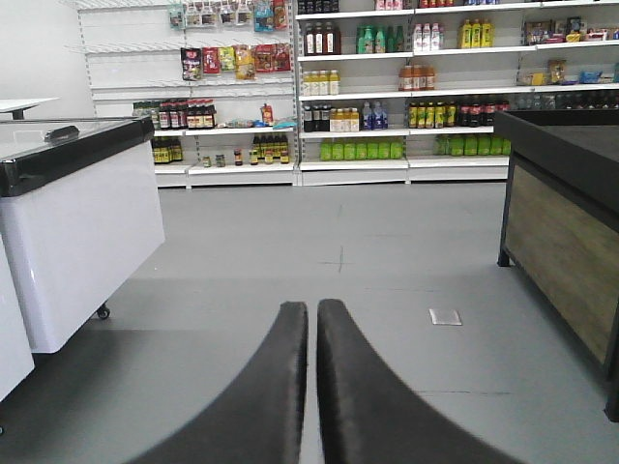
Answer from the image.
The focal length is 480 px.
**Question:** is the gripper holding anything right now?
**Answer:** no, nothing

**Question:** Of the white chest freezer near [82, 233] and the dark wooden display stand near [561, 222], which one is farther from the camera?
**Answer:** The dark wooden display stand.

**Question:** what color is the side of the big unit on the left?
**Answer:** white

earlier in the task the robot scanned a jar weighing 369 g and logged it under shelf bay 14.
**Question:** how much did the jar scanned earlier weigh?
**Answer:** the jar weighed 369 g.

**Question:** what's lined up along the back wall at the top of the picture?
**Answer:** those are shelves stocked with bottles, jars and packets.

